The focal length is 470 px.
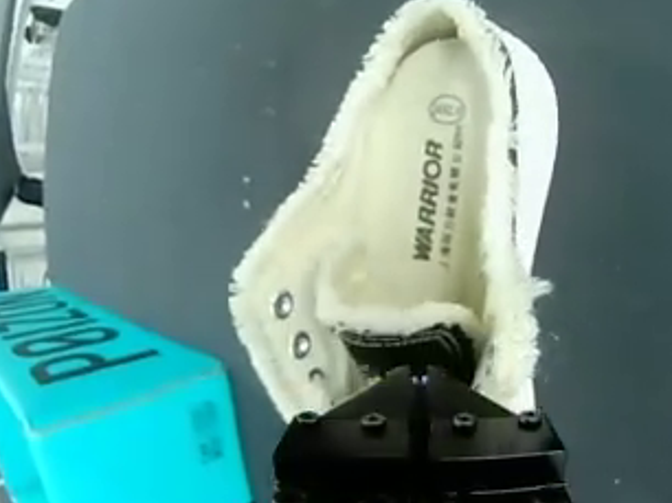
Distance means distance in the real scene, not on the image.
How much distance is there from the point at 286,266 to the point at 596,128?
13.5 centimetres

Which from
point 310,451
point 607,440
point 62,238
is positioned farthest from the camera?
point 62,238

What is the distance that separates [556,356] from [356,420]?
0.14 metres

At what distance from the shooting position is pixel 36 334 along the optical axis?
0.35 metres

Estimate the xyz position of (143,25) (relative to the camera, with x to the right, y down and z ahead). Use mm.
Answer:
(-186, -199, 366)

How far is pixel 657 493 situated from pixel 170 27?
1.492 feet

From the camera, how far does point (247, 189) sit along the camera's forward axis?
0.951 ft

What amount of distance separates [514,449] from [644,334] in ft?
0.43

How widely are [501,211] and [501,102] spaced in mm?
38

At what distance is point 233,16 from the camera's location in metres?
0.29

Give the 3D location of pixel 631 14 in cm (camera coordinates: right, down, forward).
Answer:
(12.0, -9.9, 14.6)

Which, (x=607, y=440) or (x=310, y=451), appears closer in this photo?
(x=310, y=451)

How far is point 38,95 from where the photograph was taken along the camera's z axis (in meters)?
2.53

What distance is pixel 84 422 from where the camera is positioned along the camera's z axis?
0.23 m

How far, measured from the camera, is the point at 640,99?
5.95 inches

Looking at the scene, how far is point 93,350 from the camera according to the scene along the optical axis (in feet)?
1.08

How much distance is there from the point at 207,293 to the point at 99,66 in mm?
293

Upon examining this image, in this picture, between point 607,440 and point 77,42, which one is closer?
point 607,440

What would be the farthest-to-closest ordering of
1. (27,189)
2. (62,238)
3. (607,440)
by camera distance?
(27,189), (62,238), (607,440)

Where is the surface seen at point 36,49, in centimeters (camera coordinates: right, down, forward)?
(-218.5, -130.8, 254.1)

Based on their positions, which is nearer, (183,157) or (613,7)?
(613,7)

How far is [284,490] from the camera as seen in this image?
2.99 inches

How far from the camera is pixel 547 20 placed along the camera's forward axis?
16.9cm
